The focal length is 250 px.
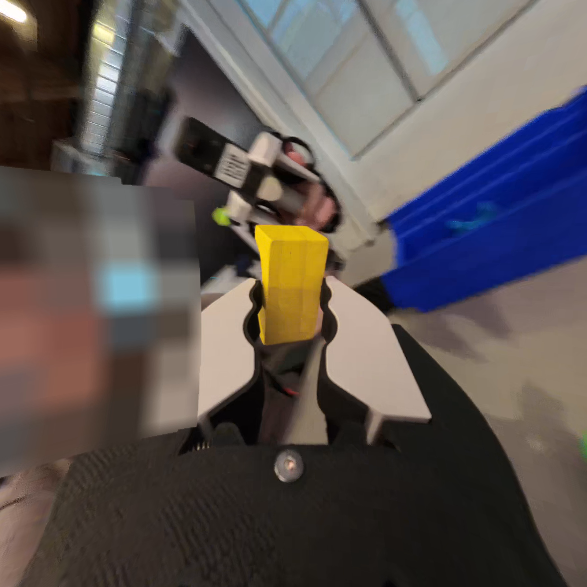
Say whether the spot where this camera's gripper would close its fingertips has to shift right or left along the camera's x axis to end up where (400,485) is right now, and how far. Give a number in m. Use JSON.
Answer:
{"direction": "right", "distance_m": 0.022}

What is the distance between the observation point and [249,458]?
0.168 feet

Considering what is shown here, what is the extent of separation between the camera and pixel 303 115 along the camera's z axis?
249.4 cm

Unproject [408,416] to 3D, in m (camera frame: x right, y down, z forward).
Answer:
(0.030, 0.032, 0.063)

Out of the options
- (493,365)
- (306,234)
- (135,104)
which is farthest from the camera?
(135,104)

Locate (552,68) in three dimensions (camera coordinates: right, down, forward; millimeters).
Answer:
(1894, -1642, 1798)

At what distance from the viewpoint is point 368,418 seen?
64 mm

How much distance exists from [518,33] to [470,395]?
285.5 centimetres

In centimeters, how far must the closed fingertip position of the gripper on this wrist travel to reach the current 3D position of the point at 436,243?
45.5

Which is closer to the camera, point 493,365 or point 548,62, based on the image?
point 493,365

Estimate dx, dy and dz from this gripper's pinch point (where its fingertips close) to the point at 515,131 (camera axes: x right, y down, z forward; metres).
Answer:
(0.328, -0.231, 0.216)

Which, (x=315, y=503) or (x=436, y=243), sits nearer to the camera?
(x=315, y=503)

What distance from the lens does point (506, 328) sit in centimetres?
27.4

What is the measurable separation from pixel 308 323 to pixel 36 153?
177.69 inches

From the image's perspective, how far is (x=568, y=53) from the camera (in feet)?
5.70

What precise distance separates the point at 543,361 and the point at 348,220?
2.76 meters

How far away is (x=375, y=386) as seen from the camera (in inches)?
2.79

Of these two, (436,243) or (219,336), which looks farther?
(436,243)

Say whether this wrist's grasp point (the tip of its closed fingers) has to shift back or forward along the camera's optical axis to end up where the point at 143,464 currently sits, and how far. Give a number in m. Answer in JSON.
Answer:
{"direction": "back", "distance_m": 0.091}

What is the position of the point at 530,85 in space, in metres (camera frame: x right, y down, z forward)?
(1.811, -1.591, 1.884)

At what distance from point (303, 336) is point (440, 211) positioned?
1.472 ft

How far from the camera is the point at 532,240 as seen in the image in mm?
267

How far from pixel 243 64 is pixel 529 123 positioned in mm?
2683

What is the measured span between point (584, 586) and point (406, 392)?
0.21 m

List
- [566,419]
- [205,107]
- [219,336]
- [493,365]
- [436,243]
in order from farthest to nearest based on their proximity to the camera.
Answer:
[205,107] → [436,243] → [493,365] → [566,419] → [219,336]

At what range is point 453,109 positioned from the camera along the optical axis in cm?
211.1

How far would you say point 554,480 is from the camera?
0.18 meters
